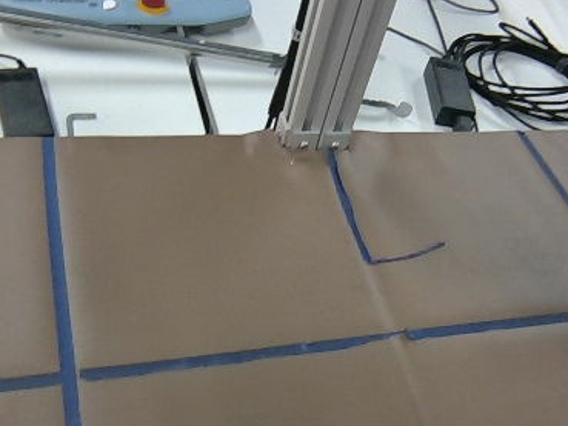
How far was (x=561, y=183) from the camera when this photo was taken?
2.392ft

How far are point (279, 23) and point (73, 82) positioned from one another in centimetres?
30.0

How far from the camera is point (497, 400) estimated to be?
532 mm

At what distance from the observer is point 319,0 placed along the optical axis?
562 mm

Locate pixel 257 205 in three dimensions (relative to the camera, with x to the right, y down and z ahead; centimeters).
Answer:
(-2.2, -0.6, 61.9)

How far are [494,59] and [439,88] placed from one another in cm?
16.8

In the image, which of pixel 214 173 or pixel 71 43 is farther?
pixel 71 43

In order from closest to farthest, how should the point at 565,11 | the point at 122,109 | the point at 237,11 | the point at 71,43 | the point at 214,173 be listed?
the point at 214,173 → the point at 122,109 → the point at 71,43 → the point at 237,11 → the point at 565,11

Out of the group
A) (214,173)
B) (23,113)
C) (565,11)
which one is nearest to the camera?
(214,173)

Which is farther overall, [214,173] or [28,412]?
[214,173]

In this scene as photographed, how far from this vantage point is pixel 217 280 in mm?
556

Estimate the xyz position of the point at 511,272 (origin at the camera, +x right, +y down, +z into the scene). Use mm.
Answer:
(203, 53, 627)

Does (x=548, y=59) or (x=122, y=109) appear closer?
(x=122, y=109)

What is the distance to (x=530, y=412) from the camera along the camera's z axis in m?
0.530

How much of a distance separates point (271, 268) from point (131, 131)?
0.881ft

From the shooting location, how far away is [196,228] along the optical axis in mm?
588

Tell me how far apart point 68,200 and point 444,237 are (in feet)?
1.063

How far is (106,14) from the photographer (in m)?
0.834

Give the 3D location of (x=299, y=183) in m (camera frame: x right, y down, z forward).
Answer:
(0.014, -0.026, 0.647)

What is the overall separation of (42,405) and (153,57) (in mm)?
497

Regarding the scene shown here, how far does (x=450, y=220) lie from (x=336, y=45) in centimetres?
19.3

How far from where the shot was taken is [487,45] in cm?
101.4

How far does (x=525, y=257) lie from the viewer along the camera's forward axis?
0.643m
